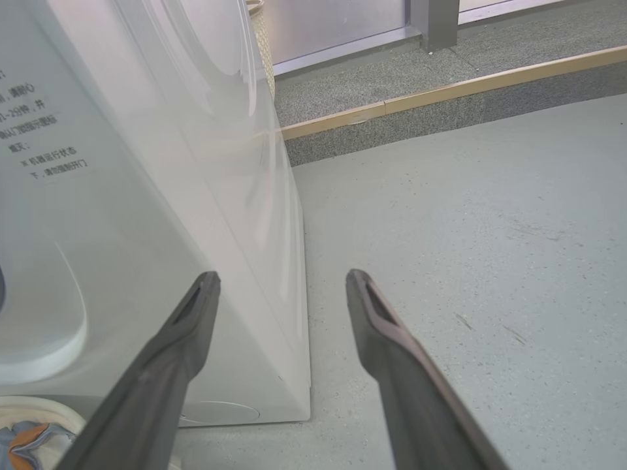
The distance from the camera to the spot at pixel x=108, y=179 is 0.129 m.
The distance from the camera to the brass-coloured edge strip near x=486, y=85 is 0.718 m.
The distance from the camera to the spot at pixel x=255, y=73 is 0.403 m.
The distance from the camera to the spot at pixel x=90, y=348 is 0.234 m.
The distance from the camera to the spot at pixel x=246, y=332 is 0.228 m.
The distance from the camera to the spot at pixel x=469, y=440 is 0.059 m.
